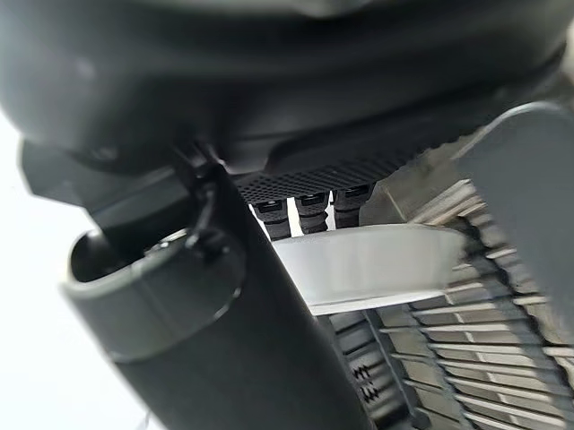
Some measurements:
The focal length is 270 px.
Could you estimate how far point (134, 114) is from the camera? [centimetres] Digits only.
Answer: 4.7
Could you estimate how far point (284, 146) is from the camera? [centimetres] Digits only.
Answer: 6.5
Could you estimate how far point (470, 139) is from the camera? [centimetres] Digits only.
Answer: 12.2
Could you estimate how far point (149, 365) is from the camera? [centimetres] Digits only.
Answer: 5.3
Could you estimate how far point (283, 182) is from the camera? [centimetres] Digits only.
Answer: 8.2
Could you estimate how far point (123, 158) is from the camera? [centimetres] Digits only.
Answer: 5.0
